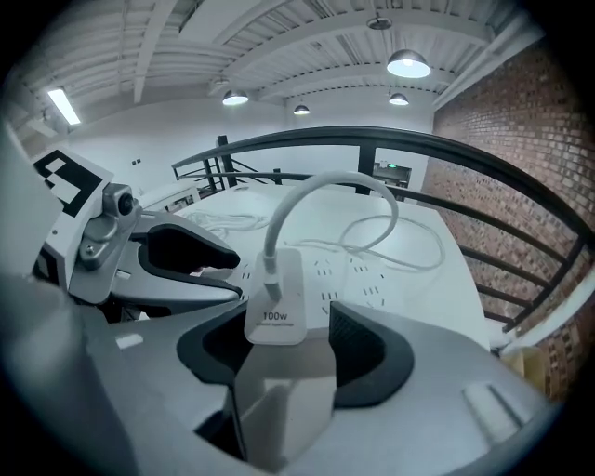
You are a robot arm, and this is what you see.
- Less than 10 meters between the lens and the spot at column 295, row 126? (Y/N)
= Y
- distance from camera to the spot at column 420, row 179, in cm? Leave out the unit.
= 354.9
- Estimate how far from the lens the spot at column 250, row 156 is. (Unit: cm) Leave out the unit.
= 392.9
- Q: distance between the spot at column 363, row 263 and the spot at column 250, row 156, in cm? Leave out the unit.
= 473.5
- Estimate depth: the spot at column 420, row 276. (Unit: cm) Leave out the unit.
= 14.5
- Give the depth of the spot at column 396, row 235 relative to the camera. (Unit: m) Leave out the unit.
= 0.227
